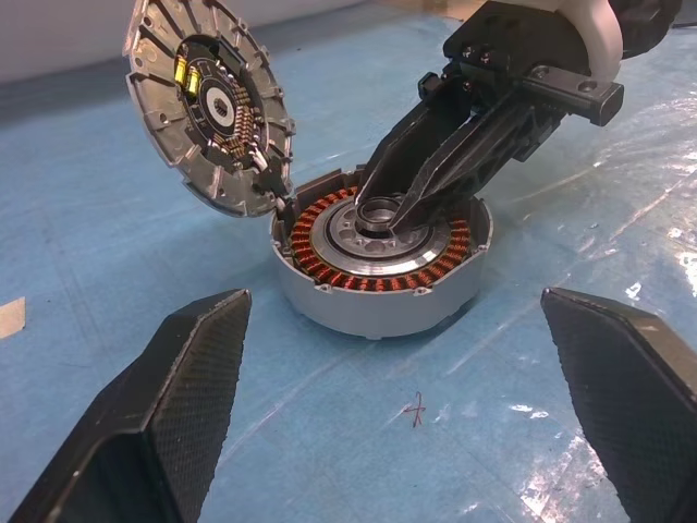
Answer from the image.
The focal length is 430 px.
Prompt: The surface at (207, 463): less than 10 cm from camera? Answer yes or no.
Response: yes

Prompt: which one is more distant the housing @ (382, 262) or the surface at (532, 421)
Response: housing @ (382, 262)

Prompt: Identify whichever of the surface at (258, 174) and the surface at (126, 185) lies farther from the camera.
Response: surface at (126, 185)

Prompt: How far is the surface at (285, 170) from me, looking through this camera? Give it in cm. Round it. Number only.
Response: 20

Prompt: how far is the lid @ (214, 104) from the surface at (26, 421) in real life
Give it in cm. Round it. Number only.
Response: 14

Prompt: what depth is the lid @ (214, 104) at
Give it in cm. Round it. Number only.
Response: 17

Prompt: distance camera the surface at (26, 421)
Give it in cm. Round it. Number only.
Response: 16

